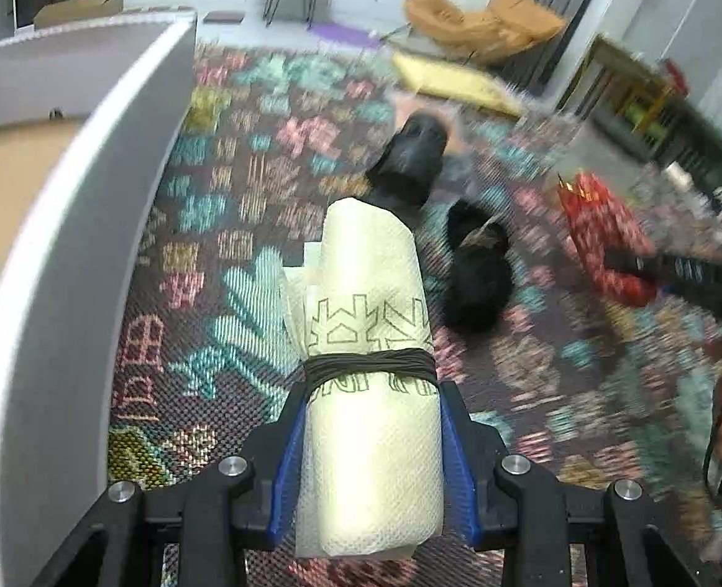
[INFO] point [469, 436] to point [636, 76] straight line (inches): 103.1
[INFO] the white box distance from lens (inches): 4.2
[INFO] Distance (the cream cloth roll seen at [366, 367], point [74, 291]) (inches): 4.8
